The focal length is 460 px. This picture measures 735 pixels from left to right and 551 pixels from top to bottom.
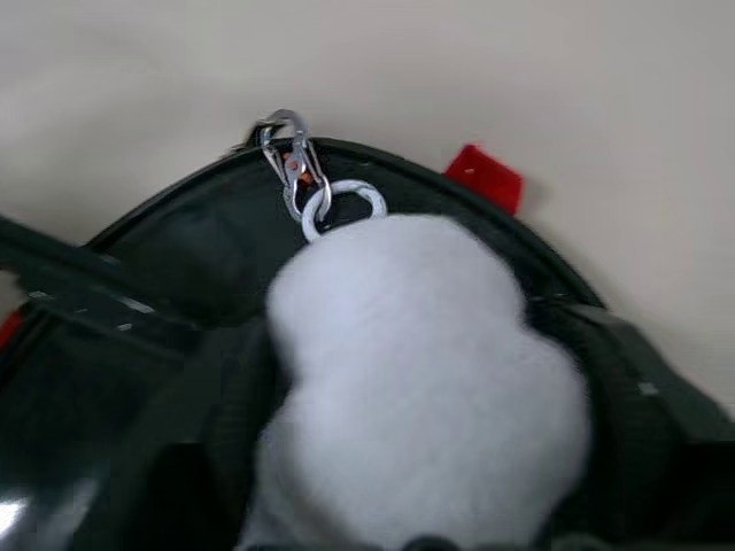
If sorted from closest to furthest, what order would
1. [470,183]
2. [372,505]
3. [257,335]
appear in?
[372,505] < [257,335] < [470,183]

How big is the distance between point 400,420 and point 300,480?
18 mm

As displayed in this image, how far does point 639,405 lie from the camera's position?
70 millimetres

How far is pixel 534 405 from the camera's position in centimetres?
7.0

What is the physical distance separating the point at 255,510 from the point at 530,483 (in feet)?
0.143

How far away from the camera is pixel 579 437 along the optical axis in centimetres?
7.4

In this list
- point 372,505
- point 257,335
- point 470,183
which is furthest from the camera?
point 470,183

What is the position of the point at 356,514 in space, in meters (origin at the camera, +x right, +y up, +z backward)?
(-0.001, -0.034, -0.064)

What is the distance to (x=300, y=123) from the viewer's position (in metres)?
0.142

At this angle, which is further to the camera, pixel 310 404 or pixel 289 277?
pixel 289 277

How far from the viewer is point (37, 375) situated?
5.04 inches

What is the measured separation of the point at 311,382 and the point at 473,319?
29 mm

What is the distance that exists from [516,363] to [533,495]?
20mm

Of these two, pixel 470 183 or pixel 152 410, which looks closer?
pixel 152 410

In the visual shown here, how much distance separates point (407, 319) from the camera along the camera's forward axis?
0.075 meters

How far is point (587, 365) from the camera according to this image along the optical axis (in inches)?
3.30

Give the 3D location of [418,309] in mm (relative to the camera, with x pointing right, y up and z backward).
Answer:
(10, -6, -77)

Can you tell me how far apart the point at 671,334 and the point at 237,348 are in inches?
4.31

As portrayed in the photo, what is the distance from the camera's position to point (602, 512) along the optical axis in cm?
7.8

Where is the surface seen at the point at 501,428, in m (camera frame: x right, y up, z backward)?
(0.021, -0.023, -0.067)

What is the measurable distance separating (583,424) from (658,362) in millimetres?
16

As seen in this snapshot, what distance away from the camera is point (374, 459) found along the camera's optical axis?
0.214 feet

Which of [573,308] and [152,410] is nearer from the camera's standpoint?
[152,410]
